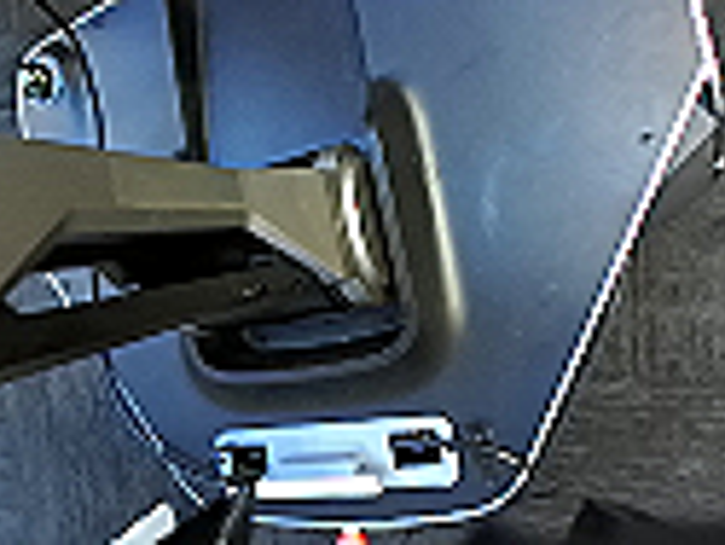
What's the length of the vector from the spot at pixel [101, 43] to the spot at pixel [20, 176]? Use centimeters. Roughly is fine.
48
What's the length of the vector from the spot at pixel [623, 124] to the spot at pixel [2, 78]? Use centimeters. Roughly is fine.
109
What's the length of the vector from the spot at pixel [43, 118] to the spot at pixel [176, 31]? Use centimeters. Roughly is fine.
20
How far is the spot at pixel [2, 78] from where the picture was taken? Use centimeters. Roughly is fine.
94
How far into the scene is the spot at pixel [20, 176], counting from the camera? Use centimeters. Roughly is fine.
15
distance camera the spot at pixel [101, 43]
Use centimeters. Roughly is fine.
54
